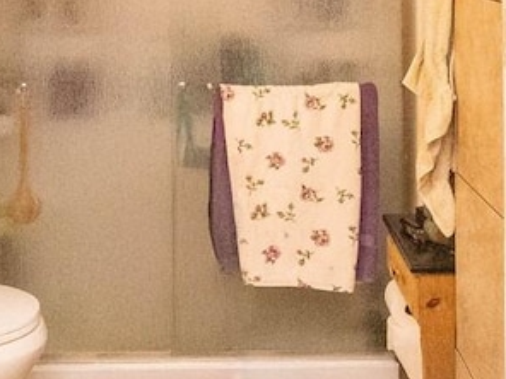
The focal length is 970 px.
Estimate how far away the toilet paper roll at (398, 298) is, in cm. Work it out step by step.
Opposite edges: (391, 279), (405, 315)
Physical span ≈ 10.4 cm
Apparent span = √((405 - 391)² + (315 - 279)²) = 39 px
Depth = focal length × physical span / apparent span = 970 × 10.4 / 39 = 258.7 cm
